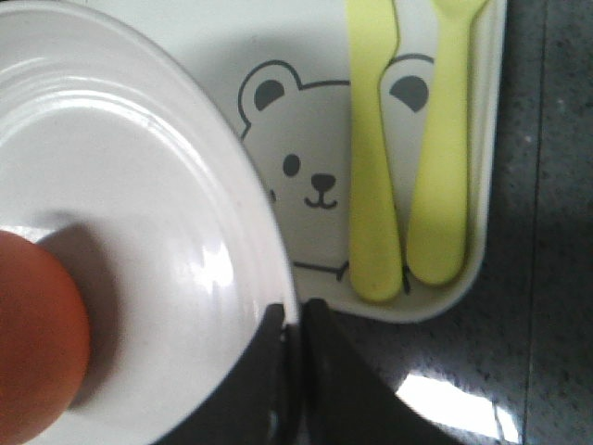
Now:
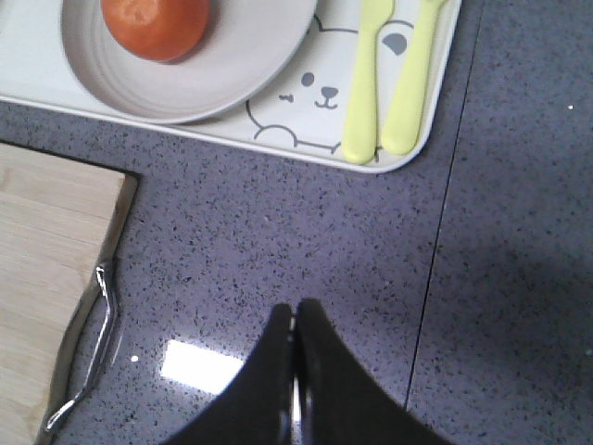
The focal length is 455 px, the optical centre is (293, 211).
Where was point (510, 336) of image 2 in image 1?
out of view
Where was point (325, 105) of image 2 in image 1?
[320, 203]
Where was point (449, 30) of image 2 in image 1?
[495, 65]
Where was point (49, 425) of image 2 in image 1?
out of view
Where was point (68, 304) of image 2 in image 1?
out of view
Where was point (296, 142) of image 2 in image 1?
hidden
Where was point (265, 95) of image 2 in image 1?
hidden
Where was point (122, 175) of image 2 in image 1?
hidden
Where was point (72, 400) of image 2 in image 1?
out of view
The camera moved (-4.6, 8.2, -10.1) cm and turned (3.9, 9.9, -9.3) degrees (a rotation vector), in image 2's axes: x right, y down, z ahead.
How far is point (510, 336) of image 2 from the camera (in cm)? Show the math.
In image 1: out of view, so can't triangulate
Estimated depth ≈ 26.0 cm
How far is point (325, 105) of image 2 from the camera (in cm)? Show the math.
In image 1: (320, 203)
Lens distortion: small
Corrected for the turn = (320, 203) rotated by (-3.9, -9.9, 9.3) degrees = (240, 232)
Parallax in y = 232 - 105 = 127 px
Pixels from centre = 232 - 211 = 21 px
Depth = (focal length · move down - pixels from centre · move ahead) / parallax = (455 · 8.2 - 21 · (-10.1)) / 127 = (3731 - (-212.1)) / 127 = 3943.1 / 127 = 31.0 cm
